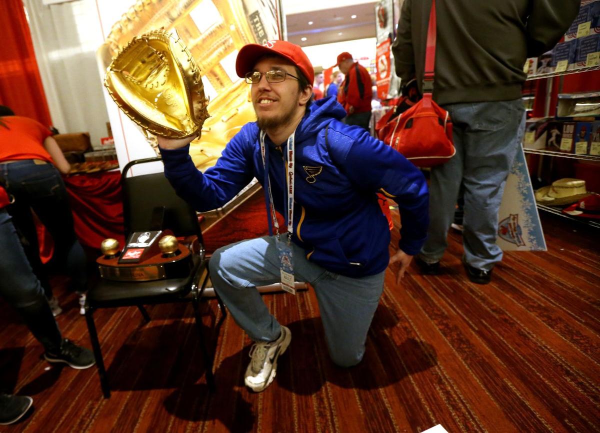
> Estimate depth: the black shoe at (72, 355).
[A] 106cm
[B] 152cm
B
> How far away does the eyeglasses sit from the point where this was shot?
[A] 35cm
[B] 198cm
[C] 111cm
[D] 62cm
C
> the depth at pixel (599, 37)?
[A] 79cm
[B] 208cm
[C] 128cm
B
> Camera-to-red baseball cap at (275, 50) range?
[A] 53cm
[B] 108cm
B
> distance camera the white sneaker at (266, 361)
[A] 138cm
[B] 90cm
A
